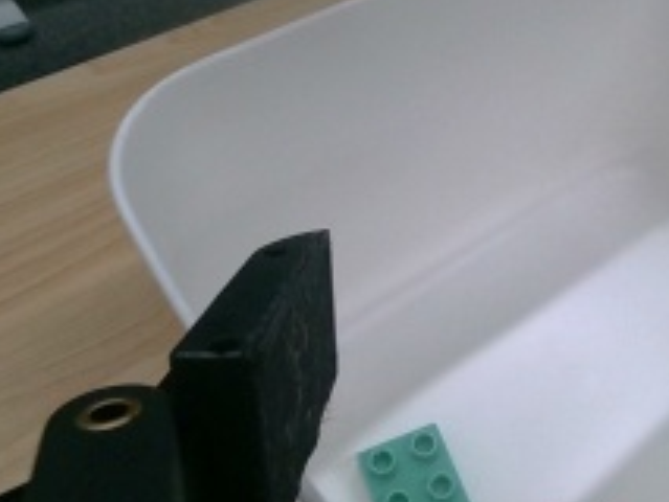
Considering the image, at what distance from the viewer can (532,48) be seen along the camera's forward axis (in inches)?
9.68

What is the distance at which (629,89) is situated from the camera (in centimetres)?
29.4

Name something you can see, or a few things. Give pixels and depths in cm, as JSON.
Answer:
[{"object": "white bin", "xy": [259, 105], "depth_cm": 18.9}, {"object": "glossy white plastic tub", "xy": [541, 136], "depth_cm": 29.1}]

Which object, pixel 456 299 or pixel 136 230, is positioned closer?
pixel 136 230

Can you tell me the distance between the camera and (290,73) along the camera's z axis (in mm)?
189

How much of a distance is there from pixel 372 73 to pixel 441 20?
0.03 meters

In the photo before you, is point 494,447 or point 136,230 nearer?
point 136,230

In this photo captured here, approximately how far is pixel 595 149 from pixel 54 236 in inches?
10.08

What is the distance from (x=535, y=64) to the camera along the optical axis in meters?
0.25

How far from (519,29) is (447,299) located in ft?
0.39

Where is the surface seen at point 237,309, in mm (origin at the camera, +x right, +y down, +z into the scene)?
(-11, 7, 82)

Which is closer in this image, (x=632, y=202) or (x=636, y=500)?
(x=636, y=500)

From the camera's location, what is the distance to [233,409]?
0.243 feet

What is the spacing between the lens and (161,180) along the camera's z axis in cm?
17.5

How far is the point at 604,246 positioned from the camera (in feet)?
1.02

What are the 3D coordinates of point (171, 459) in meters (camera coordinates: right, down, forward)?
(-0.014, 0.019, 0.065)

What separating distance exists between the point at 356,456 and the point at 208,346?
0.614 feet

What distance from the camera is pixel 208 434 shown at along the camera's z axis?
0.08 m
